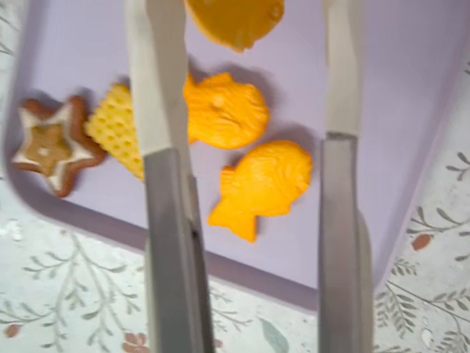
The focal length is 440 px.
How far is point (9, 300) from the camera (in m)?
0.27
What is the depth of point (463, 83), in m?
0.23
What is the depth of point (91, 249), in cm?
26.0
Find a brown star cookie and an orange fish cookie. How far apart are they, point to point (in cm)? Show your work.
Brown star cookie: at (58, 149), depth ≈ 23.0 cm
Orange fish cookie: at (268, 182), depth ≈ 22.6 cm
Offset across the image ≈ 11.1 cm
Depth offset = 23.0 − 22.6 = 0.4 cm
Total distance = √(offset across the image² + depth offset²) = √(11.1² + 0.4²) = 11.1 cm
